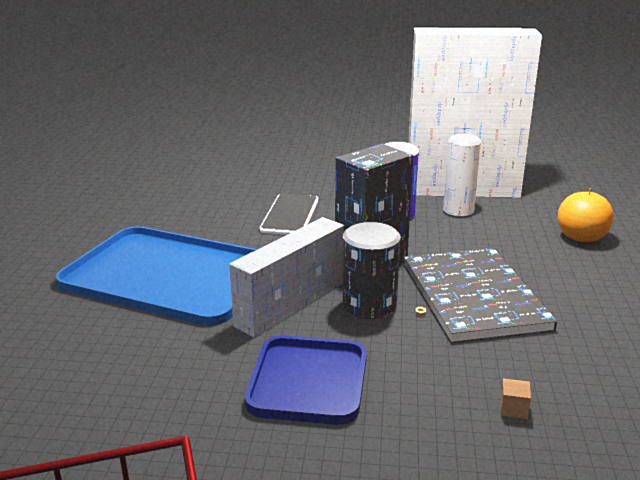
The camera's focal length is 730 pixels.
[request] Is the camera more than 2000 mm away from the box seen at column 286, row 276?
[reply] Nope.
[request] Estimate the true distance between pixel column 433, row 16 and pixel column 431, row 47. Use mm.
[reply] Approx. 1879 mm.
[request] Please report how much more distance separates the camera from the can seen at column 370, row 270 than from the cube seen at column 515, row 398. Use mm.
[reply] Approx. 147 mm.
[request] What's the distance from my viewpoint to pixel column 372, row 208 in mm?
[reply] Approx. 1009 mm.
